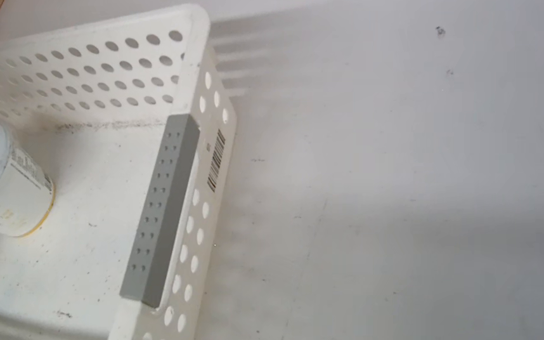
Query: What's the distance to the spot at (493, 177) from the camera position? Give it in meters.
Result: The camera's distance to the spot at (493, 177) comes out to 0.232 m.
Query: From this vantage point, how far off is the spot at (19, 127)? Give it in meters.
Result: The spot at (19, 127) has a depth from the camera of 0.345 m.
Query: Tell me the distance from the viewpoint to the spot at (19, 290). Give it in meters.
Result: From where the picture was taken, the spot at (19, 290) is about 0.269 m away.
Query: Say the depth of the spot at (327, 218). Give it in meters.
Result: The distance between the lens and the spot at (327, 218) is 0.242 m.
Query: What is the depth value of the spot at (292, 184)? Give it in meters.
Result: By my estimate, the spot at (292, 184) is 0.256 m from the camera.
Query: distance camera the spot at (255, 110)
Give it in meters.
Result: Looking through the camera, the spot at (255, 110) is about 0.290 m away.
